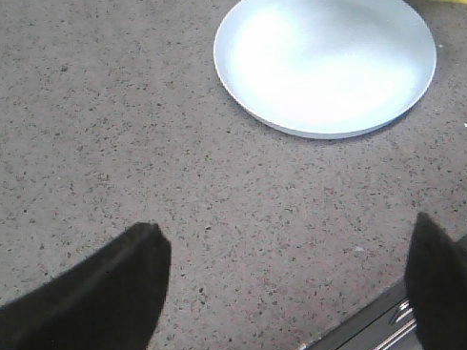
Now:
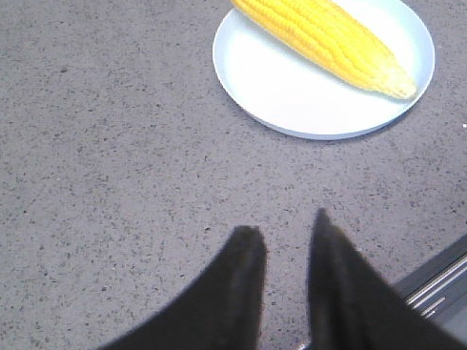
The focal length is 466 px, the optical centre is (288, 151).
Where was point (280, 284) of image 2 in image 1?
[281, 284]
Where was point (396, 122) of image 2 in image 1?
[398, 121]
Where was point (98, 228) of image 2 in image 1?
[99, 227]
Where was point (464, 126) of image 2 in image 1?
[465, 125]
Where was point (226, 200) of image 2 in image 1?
[227, 200]
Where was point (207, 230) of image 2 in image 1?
[208, 229]
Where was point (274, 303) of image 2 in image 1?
[274, 303]
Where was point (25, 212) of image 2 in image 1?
[25, 211]
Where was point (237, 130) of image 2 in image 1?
[238, 129]
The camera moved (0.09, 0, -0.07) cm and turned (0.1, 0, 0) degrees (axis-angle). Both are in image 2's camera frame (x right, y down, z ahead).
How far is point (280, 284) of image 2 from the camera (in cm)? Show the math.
Same point in image 1: (281, 284)
Lens distortion: small
With the camera's turn undone = (281, 284) rotated by (-0.1, 0, 0) degrees = (281, 285)
Shift in x = 281 − 280 = 1 px, too small to triangulate
Depth by eye ≈ 29.6 cm
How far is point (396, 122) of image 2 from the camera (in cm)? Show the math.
Same point in image 1: (398, 121)
Lens distortion: small
With the camera's turn undone = (398, 121) rotated by (-0.1, 0, 0) degrees = (398, 122)
Shift in x = 398 − 396 = 2 px, too small to triangulate
Depth by eye ≈ 36.9 cm
